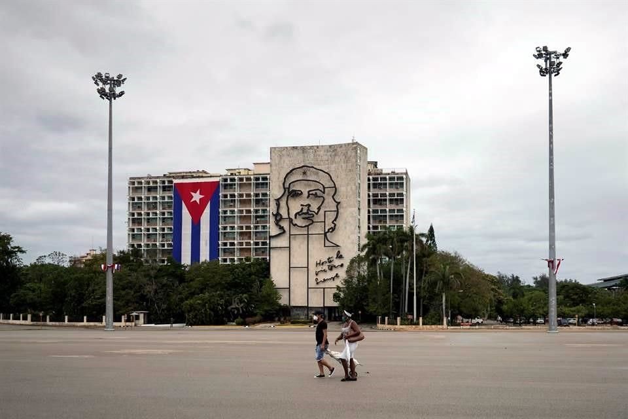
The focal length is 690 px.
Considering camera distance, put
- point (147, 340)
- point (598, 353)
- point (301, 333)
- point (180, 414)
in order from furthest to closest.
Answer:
point (301, 333), point (147, 340), point (598, 353), point (180, 414)

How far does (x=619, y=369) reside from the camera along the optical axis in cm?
1866

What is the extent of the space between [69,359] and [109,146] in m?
30.7

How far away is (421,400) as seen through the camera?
13.3 m

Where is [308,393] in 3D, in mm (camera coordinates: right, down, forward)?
(-117, 3860, 14562)

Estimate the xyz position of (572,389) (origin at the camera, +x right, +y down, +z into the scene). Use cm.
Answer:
(543, 379, 1457)

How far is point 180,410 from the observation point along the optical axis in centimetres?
1238

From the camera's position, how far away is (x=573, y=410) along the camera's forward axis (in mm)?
12133

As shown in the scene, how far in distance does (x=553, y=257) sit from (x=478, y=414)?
35.7 m

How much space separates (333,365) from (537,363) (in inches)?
237

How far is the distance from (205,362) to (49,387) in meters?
6.54

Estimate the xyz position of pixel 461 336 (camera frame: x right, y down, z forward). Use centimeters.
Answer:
(840, 725, 3944)

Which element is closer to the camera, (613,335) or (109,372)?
(109,372)

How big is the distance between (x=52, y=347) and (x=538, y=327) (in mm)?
40175

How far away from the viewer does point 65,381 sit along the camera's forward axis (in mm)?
16734

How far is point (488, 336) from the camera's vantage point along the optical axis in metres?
39.0

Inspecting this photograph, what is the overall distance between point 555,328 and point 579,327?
372 inches

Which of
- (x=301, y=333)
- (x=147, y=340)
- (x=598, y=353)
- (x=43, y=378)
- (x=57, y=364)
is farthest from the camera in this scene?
(x=301, y=333)

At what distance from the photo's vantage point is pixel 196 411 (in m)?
12.3

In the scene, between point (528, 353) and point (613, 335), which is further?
point (613, 335)

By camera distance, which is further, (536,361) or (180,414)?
(536,361)

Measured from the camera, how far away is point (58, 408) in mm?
12789

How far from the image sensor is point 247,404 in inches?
515
